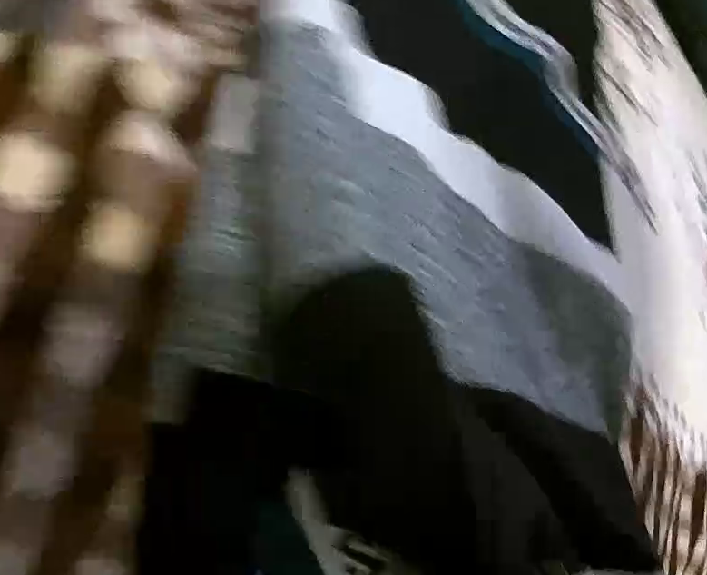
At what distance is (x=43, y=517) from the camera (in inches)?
4.03

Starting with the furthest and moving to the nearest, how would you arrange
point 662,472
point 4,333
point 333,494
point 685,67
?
point 685,67 > point 662,472 > point 333,494 > point 4,333

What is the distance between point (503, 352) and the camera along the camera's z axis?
19.6cm

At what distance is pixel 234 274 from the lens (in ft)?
0.467

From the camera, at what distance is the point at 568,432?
20.9 cm

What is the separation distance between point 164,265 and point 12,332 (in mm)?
41

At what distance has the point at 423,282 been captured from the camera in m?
0.172

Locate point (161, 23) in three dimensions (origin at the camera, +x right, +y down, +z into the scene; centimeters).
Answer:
(-5.6, -8.1, 14.5)

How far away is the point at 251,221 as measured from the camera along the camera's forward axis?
0.482ft

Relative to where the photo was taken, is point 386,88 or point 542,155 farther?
point 542,155

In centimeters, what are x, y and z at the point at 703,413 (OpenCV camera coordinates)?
(31.3, 9.7, 41.8)

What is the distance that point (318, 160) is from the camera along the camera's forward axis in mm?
159

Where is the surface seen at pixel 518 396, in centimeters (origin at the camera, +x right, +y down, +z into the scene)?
(6.0, 3.9, 19.4)

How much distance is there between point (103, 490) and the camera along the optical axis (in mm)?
112

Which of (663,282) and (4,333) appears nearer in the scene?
(4,333)

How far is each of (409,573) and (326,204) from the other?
0.106m

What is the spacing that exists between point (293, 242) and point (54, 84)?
79 mm

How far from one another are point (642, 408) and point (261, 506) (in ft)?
0.904

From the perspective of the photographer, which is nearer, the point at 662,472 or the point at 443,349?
the point at 443,349

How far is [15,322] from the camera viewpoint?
0.107 metres

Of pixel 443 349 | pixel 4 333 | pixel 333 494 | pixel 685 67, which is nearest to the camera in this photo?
pixel 4 333

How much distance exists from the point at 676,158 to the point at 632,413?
0.345 meters

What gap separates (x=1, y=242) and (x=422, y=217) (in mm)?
125
